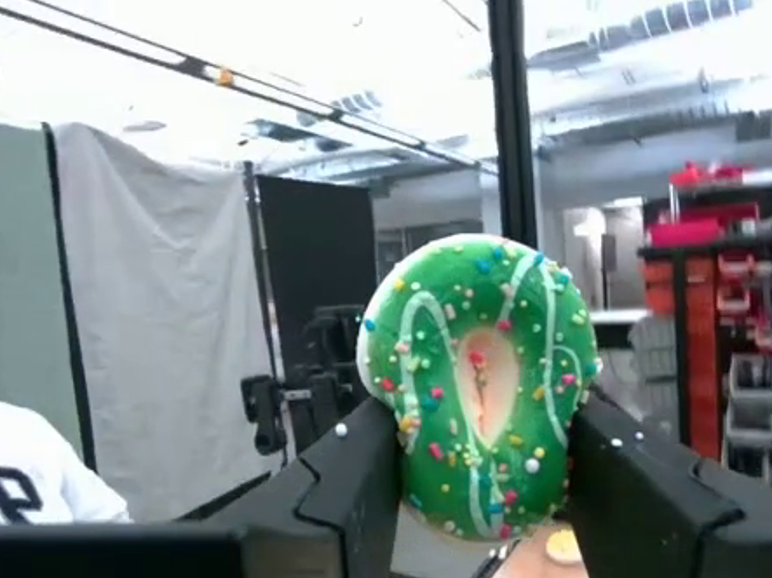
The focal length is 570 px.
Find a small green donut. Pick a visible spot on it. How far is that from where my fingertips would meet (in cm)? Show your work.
Where the fingertips would meet: at (481, 412), depth ≈ 10.9 cm
Small green donut: at (478, 356), depth ≈ 8.9 cm
Forward = object depth - fingertip depth = 8.9 - 10.9 = -2.0 cm
Right of the fingertips ≈ -0.2 cm
Down from the fingertips ≈ -1.2 cm
Distance = √(forward² + right² + down²) = √((-2.0)² + (-0.2)² + (-1.2)²) = 2.3 cm
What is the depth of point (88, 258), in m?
2.23
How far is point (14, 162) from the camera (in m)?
2.08
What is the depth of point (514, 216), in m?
0.71
